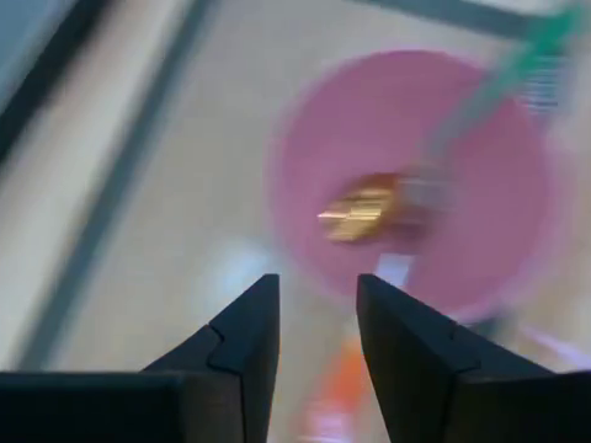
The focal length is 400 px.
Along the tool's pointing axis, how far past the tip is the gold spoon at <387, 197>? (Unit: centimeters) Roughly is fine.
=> about 16 centimeters
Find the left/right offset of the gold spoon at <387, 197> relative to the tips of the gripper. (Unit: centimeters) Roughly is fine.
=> 6 centimeters to the right
